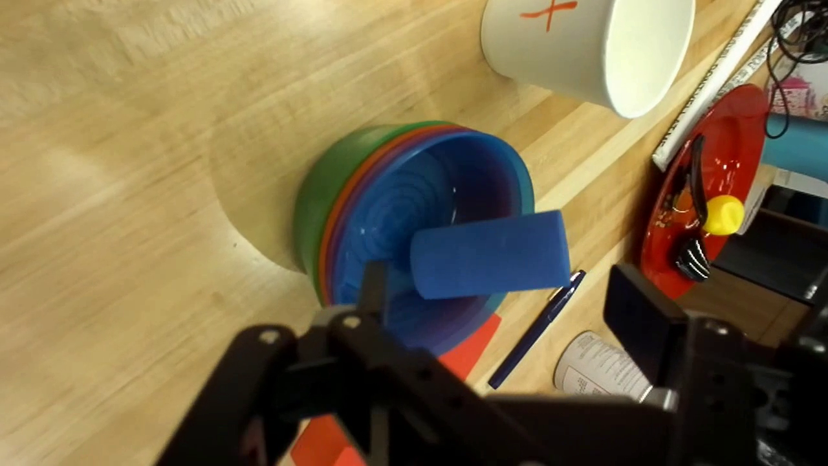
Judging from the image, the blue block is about 3.1 inches long.
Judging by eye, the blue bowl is 9.8 inches from the camera.
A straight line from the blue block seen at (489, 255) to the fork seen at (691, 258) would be 18.3 inches long.
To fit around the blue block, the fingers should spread 1.4 inches.
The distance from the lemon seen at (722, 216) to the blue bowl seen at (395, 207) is 19.5 inches.
